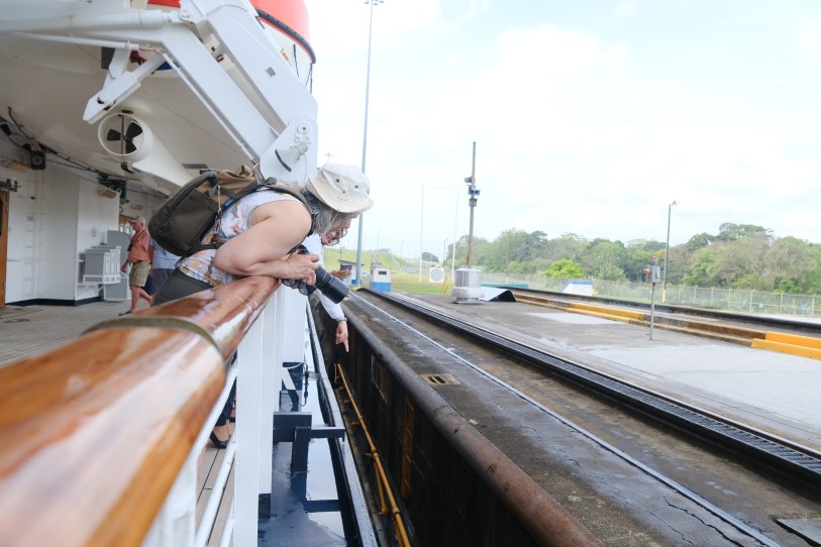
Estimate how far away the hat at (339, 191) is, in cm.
228.0
